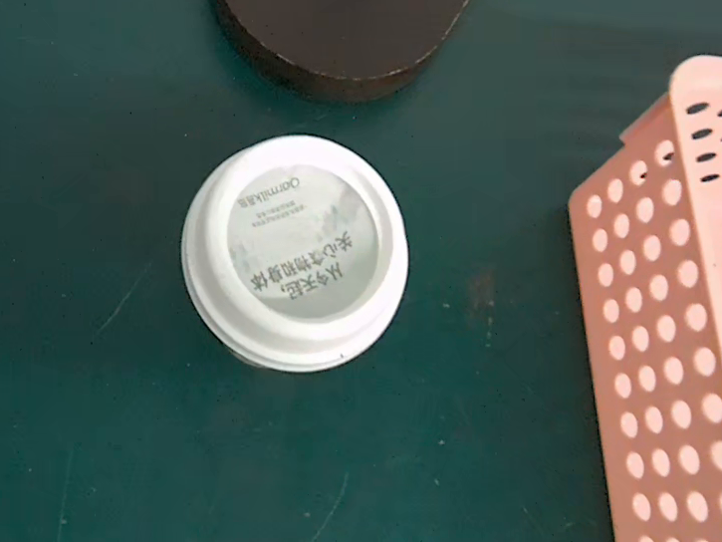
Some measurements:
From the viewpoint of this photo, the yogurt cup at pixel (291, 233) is 21.0 centimetres away.
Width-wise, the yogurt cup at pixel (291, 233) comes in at 6.9 centimetres.
